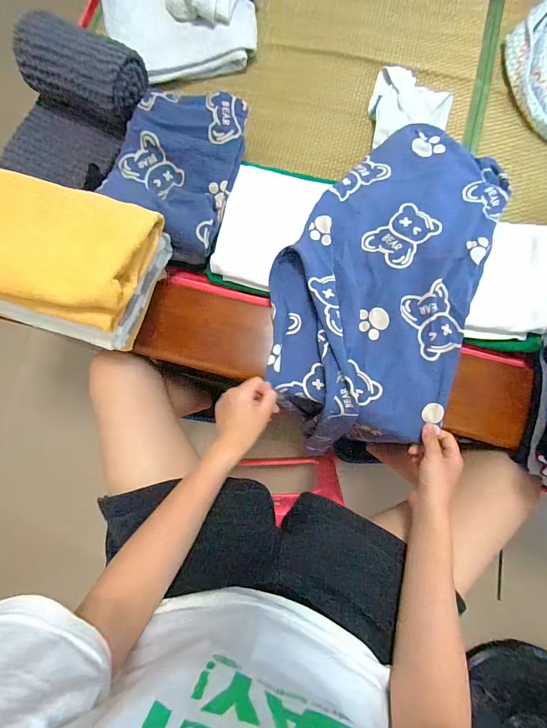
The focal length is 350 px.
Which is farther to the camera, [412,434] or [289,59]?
[289,59]

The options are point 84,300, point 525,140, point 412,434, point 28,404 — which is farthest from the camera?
point 28,404

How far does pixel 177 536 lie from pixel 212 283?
14.48 inches

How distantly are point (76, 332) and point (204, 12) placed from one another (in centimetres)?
58.9

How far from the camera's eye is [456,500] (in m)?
0.447

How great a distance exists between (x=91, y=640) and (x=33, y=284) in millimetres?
356

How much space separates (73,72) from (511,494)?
899mm

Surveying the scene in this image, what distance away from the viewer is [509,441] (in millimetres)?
506

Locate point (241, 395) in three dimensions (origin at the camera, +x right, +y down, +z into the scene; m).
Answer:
(-0.042, 0.042, 0.467)

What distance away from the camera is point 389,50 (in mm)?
647

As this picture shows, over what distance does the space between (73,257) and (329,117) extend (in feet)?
1.687

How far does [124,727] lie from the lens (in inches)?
8.65

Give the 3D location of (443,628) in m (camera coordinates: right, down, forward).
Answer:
(0.181, 0.282, 0.376)

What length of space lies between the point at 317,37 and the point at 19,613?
94.6 centimetres

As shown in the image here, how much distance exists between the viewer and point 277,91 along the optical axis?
0.644m

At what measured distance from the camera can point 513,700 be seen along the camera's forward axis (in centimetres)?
86.4

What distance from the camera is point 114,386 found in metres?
0.498

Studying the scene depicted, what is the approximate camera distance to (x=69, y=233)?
1.411 ft

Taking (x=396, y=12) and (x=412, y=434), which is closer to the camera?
(x=412, y=434)

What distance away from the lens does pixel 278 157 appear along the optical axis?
62.0 centimetres

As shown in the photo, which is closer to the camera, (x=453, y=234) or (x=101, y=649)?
(x=101, y=649)

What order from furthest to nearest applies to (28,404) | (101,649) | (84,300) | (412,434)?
(28,404), (412,434), (84,300), (101,649)

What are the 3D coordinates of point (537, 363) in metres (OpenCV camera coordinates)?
(0.382, 0.000, 0.510)
